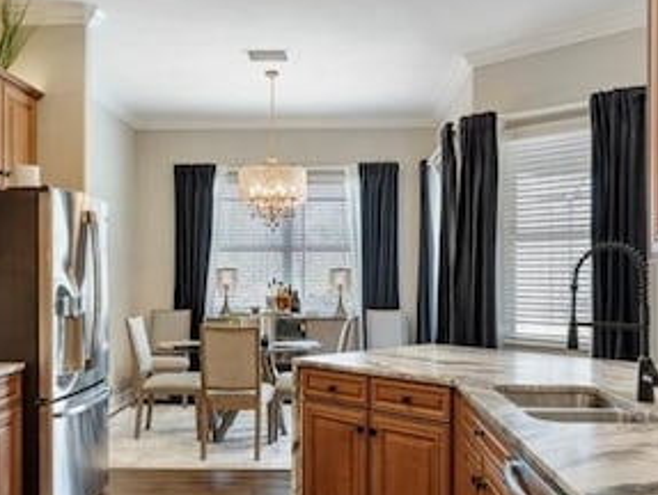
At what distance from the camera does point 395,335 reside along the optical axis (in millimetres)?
7420

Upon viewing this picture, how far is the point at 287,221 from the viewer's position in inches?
316

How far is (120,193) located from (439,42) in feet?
11.6

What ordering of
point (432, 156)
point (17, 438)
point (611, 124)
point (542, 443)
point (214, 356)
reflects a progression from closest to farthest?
point (542, 443), point (17, 438), point (611, 124), point (214, 356), point (432, 156)

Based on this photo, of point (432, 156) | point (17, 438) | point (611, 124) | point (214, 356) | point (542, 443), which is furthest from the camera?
point (432, 156)

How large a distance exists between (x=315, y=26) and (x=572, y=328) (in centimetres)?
264

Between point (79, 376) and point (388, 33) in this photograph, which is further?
point (388, 33)

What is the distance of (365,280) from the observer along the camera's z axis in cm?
782

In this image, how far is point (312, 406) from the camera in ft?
12.0

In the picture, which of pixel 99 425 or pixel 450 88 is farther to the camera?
pixel 450 88

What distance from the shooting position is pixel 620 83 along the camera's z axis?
14.7 ft

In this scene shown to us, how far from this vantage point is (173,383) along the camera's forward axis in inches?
228

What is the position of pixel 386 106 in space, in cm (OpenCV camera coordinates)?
(53, -131, 720)

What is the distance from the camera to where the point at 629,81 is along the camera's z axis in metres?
4.44

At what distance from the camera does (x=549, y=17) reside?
14.8 feet

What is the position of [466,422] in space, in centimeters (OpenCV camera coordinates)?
(52, 67, 291)

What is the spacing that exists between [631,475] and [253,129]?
662 centimetres

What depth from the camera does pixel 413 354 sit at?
4.08 metres

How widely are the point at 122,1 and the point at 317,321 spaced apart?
13.6ft

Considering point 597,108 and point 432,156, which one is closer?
point 597,108

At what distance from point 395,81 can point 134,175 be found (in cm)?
298

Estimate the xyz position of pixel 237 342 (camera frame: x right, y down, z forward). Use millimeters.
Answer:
(-652, 674, 5338)

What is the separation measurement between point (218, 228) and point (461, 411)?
5.34m
